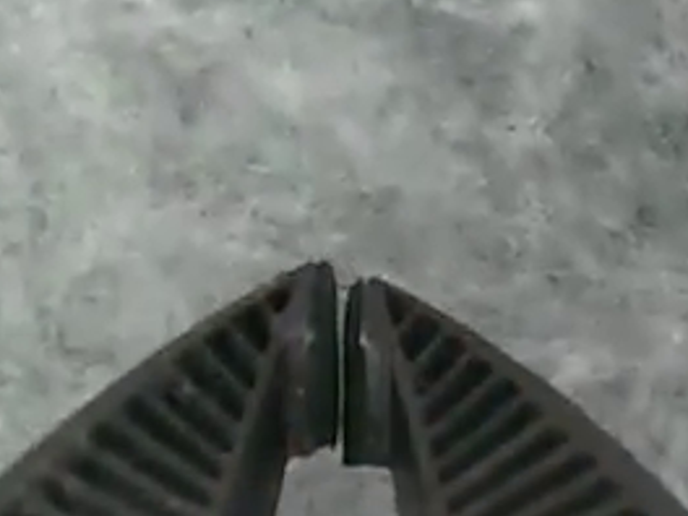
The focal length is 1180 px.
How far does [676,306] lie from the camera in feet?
0.51

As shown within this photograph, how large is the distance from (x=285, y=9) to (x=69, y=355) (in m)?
0.05

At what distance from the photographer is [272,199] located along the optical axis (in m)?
0.14

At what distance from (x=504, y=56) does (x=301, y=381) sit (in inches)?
2.16

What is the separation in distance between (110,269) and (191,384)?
3.1cm

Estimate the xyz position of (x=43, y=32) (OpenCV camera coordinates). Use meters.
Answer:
(-0.034, -0.026, 0.134)

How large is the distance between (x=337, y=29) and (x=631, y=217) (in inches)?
1.81

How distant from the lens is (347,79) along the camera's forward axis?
14.3 centimetres

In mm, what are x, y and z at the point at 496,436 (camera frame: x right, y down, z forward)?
(13, 15, 106)

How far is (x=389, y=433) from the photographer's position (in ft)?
0.38

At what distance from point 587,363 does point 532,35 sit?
4.3cm

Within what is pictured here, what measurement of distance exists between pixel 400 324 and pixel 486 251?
30 mm

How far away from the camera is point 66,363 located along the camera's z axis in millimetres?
136

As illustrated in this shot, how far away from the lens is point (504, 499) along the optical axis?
3.82 inches

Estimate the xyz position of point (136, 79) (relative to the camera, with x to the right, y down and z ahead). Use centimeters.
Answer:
(-2.4, -2.1, 13.7)

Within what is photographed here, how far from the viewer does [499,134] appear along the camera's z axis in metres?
0.15

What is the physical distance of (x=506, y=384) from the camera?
11.1 centimetres

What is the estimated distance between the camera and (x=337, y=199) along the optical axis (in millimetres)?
143
